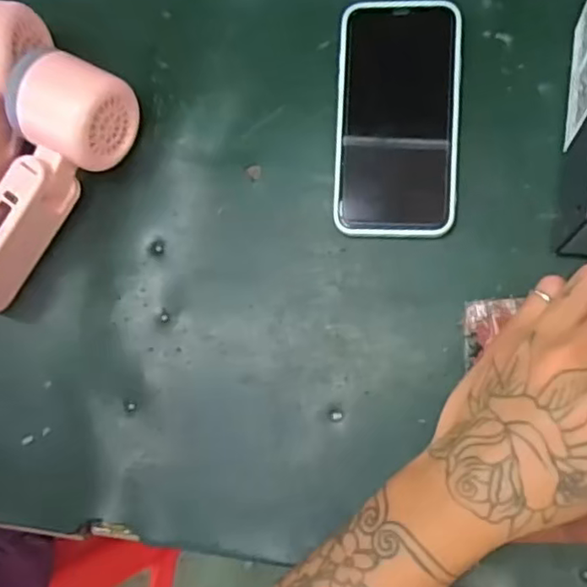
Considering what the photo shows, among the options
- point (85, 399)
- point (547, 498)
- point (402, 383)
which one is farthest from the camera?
point (85, 399)

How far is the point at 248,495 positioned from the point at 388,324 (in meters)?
0.138

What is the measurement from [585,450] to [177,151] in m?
0.305

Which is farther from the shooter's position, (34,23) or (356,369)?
(34,23)

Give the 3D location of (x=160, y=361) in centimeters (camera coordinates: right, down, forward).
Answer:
(-8.3, 4.4, 40.8)

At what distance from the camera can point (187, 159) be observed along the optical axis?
421mm

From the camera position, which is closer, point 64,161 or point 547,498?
point 547,498

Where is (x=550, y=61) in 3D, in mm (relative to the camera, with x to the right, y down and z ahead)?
(159, -142, 383)

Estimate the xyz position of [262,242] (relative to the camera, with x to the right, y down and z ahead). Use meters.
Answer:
(-0.019, -0.031, 0.408)

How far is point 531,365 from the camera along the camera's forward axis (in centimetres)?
27.4

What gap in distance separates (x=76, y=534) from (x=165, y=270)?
0.177 meters

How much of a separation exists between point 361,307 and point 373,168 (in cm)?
8.6

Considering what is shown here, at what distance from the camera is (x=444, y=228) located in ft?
1.236

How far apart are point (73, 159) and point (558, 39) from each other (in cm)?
30.2

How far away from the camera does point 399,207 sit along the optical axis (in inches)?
15.13

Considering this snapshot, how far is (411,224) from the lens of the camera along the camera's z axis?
1.253ft

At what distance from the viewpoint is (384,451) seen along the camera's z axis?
0.370m

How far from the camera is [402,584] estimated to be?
280mm

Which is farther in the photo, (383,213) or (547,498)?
(383,213)

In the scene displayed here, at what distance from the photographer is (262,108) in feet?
1.371

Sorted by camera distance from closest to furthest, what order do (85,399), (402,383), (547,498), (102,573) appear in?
(547,498), (402,383), (85,399), (102,573)

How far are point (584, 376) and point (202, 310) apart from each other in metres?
0.240

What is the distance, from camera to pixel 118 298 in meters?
0.418
